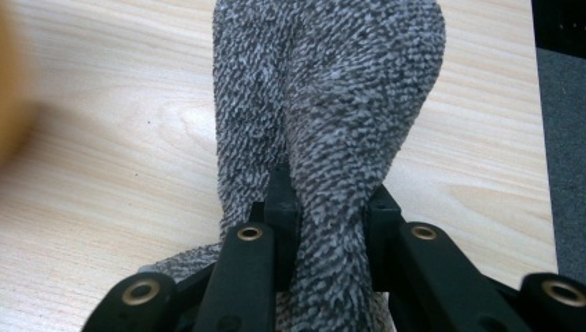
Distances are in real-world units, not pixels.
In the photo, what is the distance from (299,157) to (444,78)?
6.28 inches

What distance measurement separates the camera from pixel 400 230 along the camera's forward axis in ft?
0.24

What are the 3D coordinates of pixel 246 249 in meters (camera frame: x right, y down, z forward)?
(-0.010, 0.018, 0.066)

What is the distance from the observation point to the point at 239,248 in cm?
6.6

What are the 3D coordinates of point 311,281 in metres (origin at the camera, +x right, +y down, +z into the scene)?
(0.005, 0.028, 0.072)

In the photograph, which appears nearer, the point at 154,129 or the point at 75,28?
the point at 154,129

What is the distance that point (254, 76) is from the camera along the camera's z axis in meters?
0.10

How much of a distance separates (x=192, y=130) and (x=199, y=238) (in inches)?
2.42

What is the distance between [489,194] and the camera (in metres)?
0.17

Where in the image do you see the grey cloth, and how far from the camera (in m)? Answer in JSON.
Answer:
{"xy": [325, 104], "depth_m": 0.082}

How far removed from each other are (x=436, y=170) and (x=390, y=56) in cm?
10.9

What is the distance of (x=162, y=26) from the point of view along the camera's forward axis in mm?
200

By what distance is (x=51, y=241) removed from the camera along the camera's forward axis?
14.4 cm

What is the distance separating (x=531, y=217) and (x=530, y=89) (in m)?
0.09

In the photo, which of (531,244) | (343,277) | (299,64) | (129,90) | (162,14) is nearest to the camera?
(343,277)

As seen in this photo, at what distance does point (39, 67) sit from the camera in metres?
0.18

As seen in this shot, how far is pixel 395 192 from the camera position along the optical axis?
0.537ft

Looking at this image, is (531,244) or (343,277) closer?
(343,277)
